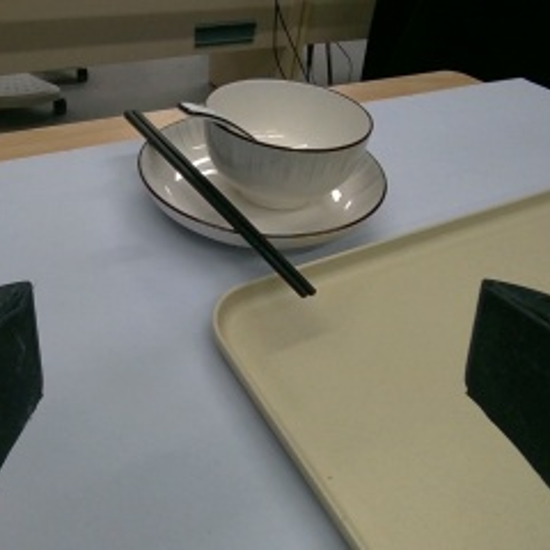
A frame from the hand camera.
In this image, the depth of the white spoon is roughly 29.3 centimetres.
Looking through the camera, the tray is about 26.8 centimetres away.
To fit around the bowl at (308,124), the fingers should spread 10.0 centimetres.
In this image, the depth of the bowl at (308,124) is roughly 37.5 centimetres.
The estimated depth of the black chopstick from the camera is 27.0 centimetres.
